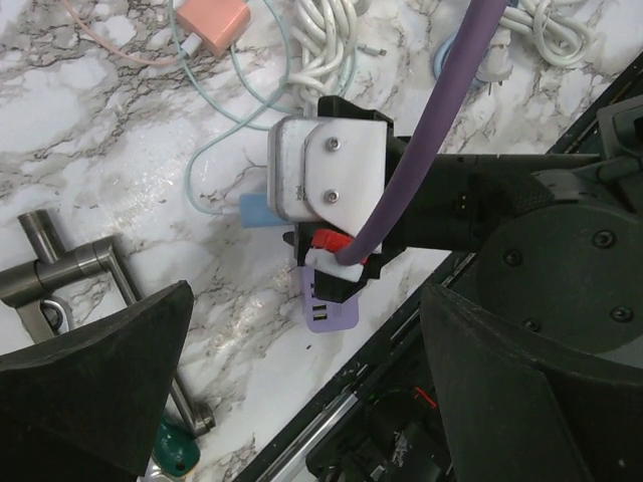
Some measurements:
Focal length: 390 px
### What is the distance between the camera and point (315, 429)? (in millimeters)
412 millimeters.

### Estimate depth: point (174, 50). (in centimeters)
32.8 centimeters.

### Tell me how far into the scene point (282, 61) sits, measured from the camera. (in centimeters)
35.4 centimeters.

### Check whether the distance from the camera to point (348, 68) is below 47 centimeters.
Yes.

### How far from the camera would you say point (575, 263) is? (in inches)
5.1 inches.

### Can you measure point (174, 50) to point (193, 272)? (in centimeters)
19.0 centimeters.

